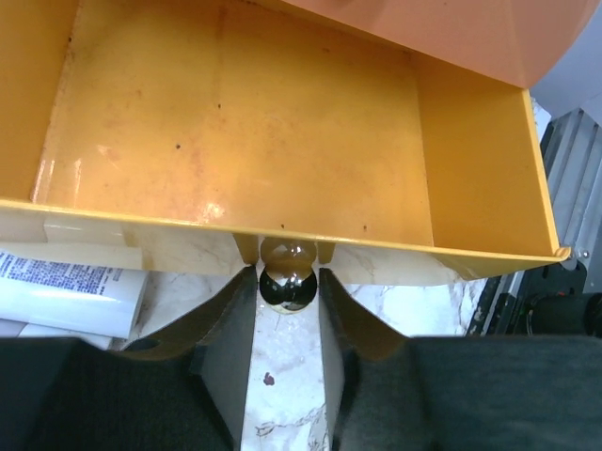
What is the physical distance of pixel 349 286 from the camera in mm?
309

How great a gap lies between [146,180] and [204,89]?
60 mm

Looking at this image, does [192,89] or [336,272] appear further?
[192,89]

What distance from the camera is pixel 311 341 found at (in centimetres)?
28.7

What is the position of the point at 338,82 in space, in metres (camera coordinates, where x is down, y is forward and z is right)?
(-0.092, 0.228, 0.021)

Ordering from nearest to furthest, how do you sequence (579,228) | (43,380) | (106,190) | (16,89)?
(43,380), (16,89), (106,190), (579,228)

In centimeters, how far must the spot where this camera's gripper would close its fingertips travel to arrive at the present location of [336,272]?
2.7

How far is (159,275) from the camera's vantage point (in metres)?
0.258

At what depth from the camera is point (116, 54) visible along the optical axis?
0.182 metres

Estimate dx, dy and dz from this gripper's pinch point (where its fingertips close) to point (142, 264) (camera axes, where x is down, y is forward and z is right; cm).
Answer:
(-0.4, 0.9, -6.3)

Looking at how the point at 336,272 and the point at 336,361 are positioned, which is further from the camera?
the point at 336,272

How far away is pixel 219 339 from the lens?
8.2 centimetres

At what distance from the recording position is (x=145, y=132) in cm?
17.8

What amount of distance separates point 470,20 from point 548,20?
0.029 metres

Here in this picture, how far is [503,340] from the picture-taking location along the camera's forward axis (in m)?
0.034

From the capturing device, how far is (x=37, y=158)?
154 millimetres

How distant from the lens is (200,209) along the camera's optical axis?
0.586 feet

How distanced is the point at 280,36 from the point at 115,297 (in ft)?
0.594

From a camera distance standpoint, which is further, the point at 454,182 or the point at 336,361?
the point at 454,182

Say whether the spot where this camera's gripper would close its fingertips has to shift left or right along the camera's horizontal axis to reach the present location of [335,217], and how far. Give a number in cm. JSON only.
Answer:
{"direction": "right", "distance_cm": 2.4}

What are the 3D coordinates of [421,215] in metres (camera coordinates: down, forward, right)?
(-0.009, 0.227, 0.073)

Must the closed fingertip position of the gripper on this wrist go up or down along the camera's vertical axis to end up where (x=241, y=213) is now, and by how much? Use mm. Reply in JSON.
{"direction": "up", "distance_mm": 27}

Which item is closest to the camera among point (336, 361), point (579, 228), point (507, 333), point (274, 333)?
point (336, 361)

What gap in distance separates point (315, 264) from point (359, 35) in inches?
6.78

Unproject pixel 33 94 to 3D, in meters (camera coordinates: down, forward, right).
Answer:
(-0.054, 0.144, -0.107)

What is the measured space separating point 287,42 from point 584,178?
440 millimetres

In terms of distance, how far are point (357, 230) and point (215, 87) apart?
0.110 metres
